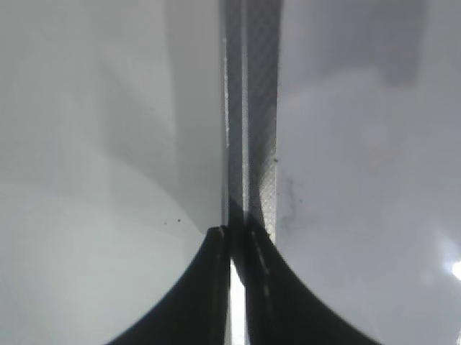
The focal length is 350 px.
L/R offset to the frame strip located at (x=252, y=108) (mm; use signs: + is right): 4
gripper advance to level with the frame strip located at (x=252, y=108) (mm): 9
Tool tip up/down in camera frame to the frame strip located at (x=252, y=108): up
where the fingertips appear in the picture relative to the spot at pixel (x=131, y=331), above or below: above
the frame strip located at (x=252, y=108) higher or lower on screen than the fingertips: higher
